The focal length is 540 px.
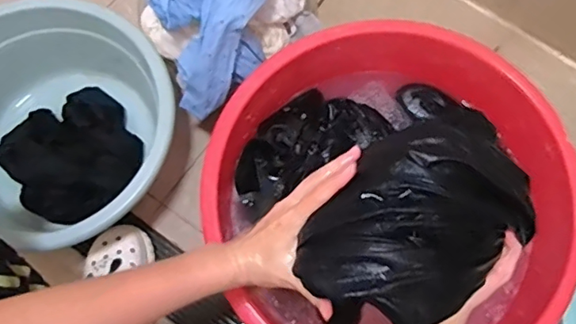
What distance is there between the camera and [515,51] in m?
1.000

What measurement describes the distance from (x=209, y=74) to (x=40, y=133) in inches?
13.65

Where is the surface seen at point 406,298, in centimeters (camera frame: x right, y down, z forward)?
(9.6, 11.0, 42.9)

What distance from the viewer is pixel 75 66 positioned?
3.052 ft

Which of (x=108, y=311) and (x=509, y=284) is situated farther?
(x=509, y=284)

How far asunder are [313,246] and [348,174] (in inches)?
2.72

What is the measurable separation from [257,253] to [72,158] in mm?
521

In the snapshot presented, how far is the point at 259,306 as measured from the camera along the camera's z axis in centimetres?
75.5

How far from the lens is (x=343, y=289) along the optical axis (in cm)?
43.1

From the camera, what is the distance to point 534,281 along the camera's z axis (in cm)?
75.1

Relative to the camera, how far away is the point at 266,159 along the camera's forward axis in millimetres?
818

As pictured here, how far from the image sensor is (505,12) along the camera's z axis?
37.55 inches

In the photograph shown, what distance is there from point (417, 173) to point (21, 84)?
740 millimetres

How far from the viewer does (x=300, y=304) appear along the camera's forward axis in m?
0.756

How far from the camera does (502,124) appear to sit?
31.18 inches

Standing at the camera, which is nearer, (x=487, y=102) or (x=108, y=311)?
(x=108, y=311)

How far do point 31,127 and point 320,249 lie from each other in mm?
675

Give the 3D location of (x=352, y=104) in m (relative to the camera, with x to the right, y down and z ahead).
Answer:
(0.103, -0.088, 0.850)

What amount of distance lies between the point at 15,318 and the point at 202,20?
486 mm

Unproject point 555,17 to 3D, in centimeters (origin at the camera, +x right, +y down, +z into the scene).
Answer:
(44.7, -24.0, 90.0)
